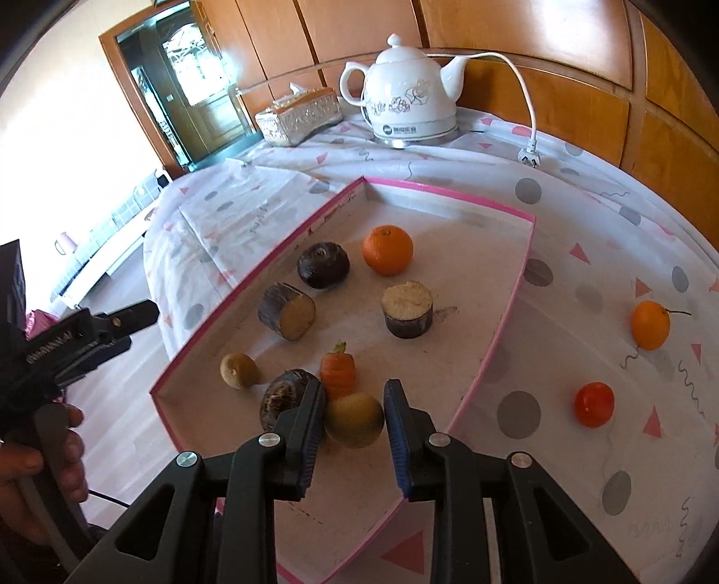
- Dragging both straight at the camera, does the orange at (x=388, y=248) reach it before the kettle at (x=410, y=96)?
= yes
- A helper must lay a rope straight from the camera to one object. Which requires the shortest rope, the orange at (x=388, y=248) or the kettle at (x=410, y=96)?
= the orange
